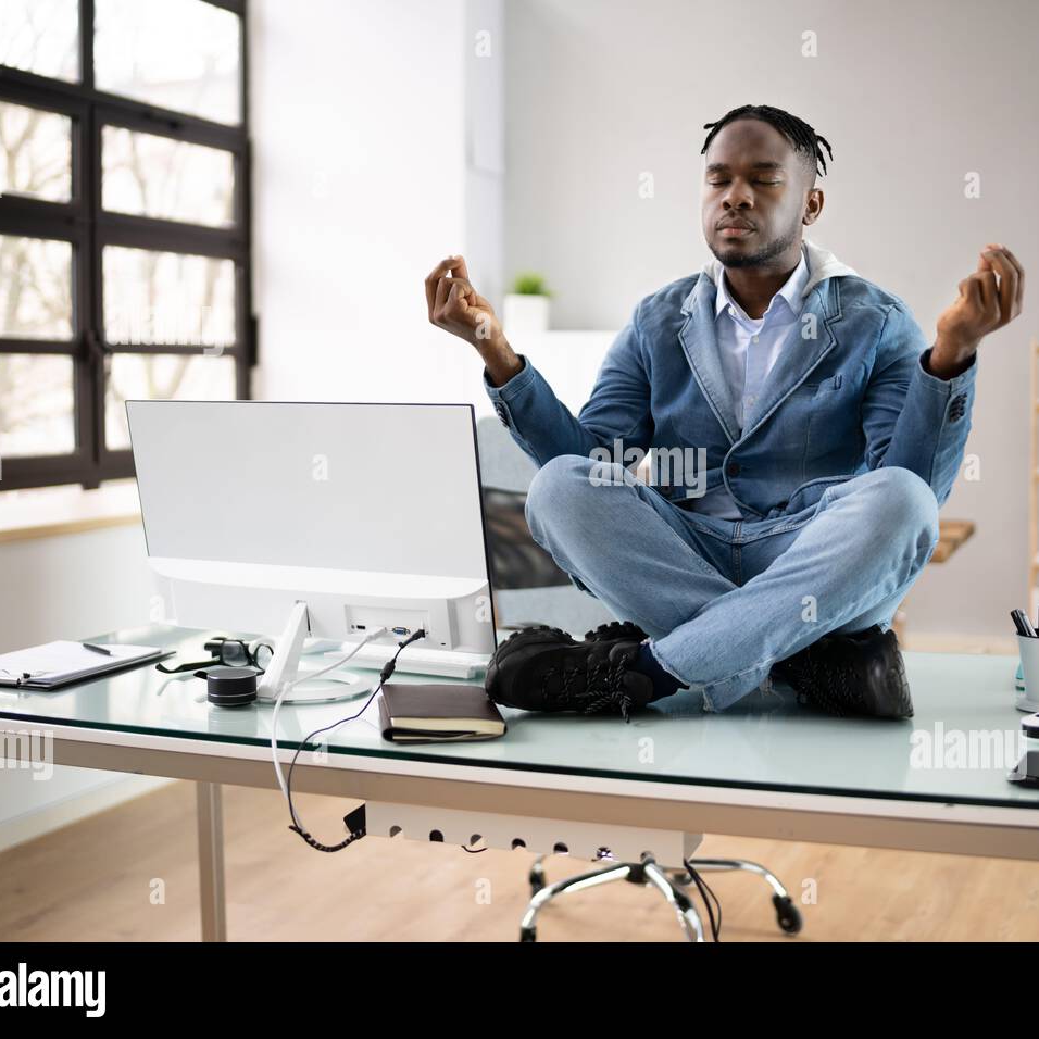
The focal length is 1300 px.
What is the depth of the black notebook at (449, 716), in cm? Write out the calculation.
Endpoints: (378, 713), (502, 715)
Physical size: about 14.7 cm
Size in pixels = sqrt((502 - 378)^2 + (715 - 713)^2) = 124 px
Depth = focal length * physical size / size in pixels = 1300 * 14.7 / 124 = 154.1 cm
